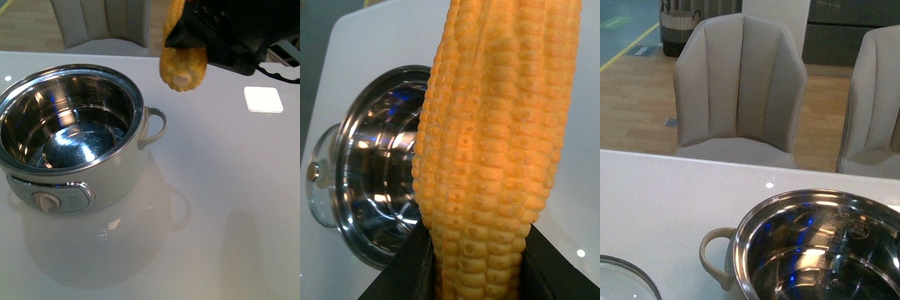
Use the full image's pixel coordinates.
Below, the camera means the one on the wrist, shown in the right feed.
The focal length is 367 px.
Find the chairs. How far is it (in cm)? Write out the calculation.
Pixel: (739, 84)
Endpoints: (673, 82), (804, 95)
Size in the image = √((804 - 673)² + (95 - 82)²) = 132 px
True size ≈ 46.8 cm
Depth = focal length × true size / size in the image = 367 × 46.8 / 132 = 130.1 cm
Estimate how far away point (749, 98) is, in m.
1.429
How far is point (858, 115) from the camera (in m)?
1.288
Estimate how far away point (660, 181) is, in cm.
73.8
